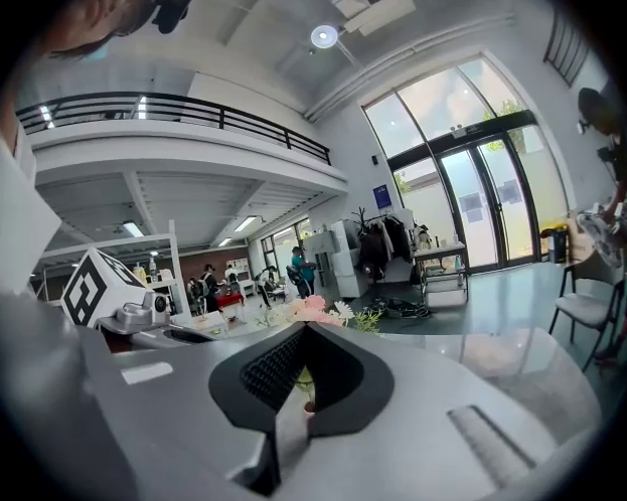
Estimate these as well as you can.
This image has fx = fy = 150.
depth reading for the point at (242, 118) (m) = 1.93
the point at (313, 154) camera depth (m) = 3.14
Euclidean distance the point at (298, 232) to the point at (437, 171) (m) = 4.04
the point at (415, 224) z distance from camera (m) = 2.48
range to the point at (257, 130) (m) = 2.14
closer one (the point at (437, 171), the point at (298, 232)) = point at (437, 171)
the point at (234, 321) distance from viewpoint (m) = 3.68
the point at (415, 224) / the point at (257, 130) distance (m) = 3.28
